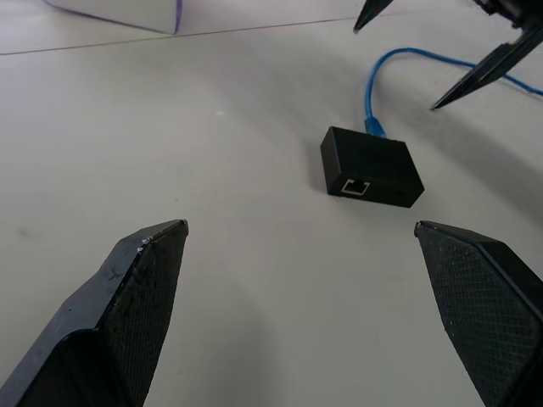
will need to grip the box, how wide is it
Answer: That'd be about 5.8 centimetres.
